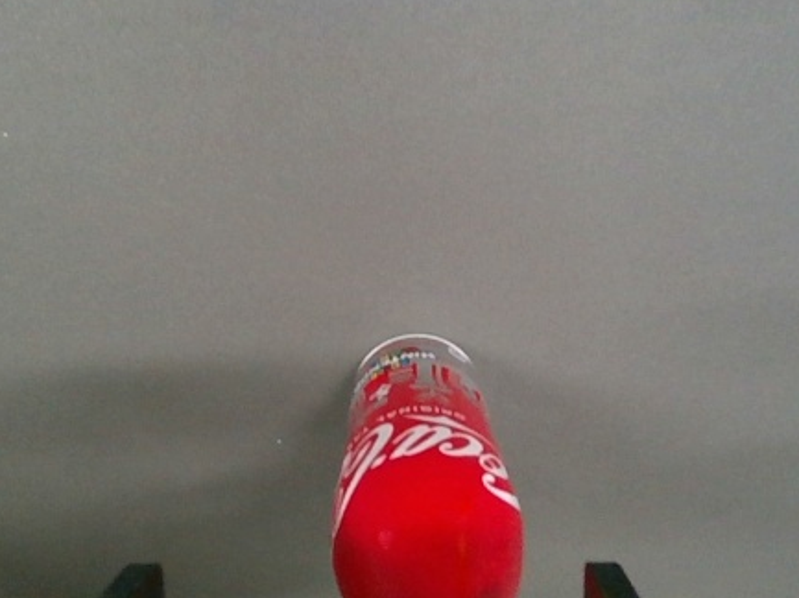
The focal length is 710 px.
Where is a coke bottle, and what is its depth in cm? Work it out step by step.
Pixel: (425, 512)
Opposite edges: (333, 555), (521, 555)
Size in the image = 521 - 333 = 188 px
Physical size: about 4.3 cm
Depth = focal length * physical size / size in the image = 710 * 4.3 / 188 = 16.2 cm
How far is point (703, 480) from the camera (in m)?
0.311
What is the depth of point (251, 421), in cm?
29.1
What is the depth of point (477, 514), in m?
0.156
